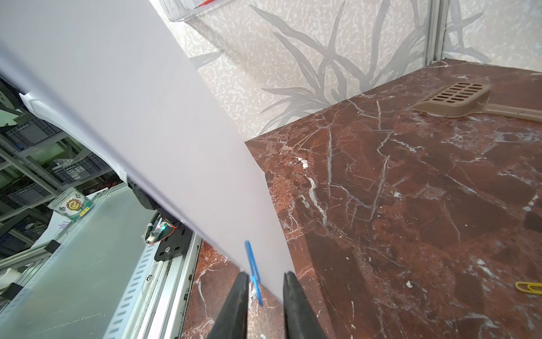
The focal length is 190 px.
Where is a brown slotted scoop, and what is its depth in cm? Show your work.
Pixel: (458, 100)
Endpoints: (476, 113), (478, 83)
Apparent size = sqrt((478 - 476)**2 + (113 - 83)**2) = 30 px
Real size ~ 5.9 cm
Distance = focal length * real size / apparent size = 190 * 5.9 / 30 = 37.4 cm
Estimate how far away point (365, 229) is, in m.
0.267
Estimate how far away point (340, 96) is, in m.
0.643
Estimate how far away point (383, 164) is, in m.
0.341
